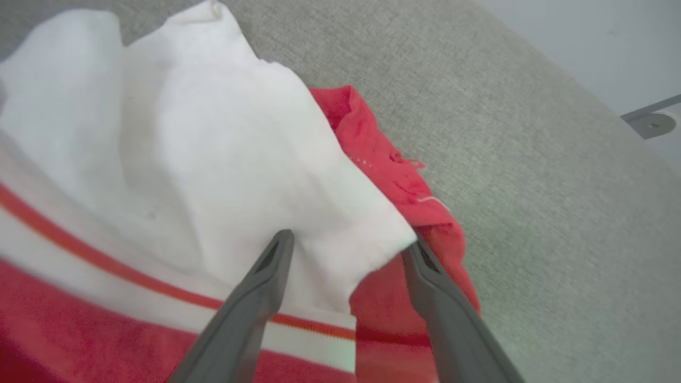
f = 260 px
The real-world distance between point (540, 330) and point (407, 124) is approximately 0.138 meters.
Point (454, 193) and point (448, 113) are 0.046 meters apart.
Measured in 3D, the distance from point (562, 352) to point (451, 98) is 0.161 meters.
